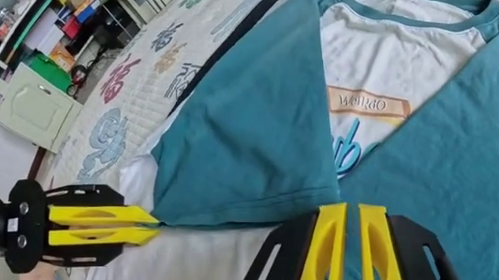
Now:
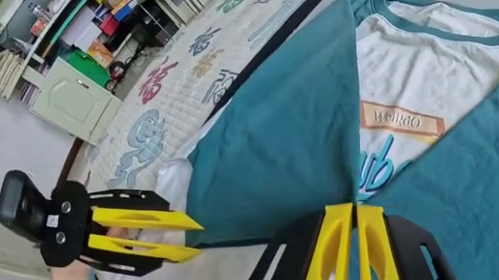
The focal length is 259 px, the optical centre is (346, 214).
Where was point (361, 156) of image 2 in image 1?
[329, 139]
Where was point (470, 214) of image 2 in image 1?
[441, 191]
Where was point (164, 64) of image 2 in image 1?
[126, 61]
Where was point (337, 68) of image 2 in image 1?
[301, 55]
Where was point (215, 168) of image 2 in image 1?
[180, 159]
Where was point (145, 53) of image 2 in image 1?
[106, 56]
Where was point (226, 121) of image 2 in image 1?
[189, 112]
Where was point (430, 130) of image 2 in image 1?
[396, 112]
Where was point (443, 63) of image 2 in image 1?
[407, 48]
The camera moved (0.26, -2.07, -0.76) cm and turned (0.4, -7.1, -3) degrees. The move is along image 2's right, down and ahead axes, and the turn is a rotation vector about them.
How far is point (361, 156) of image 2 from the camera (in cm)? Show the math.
Match in image 1: (329, 139)
Lens distortion: small
With the camera's turn undone = (329, 139) rotated by (-0.4, 7.1, 3) degrees = (365, 141)
Disparity in y = 141 - 156 = -15 px
Pixels from centre = 141 - 214 = -73 px
Depth = (focal length × move down - pixels from centre × move ahead) / disparity = (259 × (-2.07) - (-73) × (-0.76)) / (-15) = (-536.13 - 55.48) / (-15) = -591.61 / (-15) = 39.4 cm
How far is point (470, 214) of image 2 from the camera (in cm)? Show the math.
Match in image 1: (441, 191)
Lens distortion: too large to triangulate
Estimated depth ≈ 32.1 cm
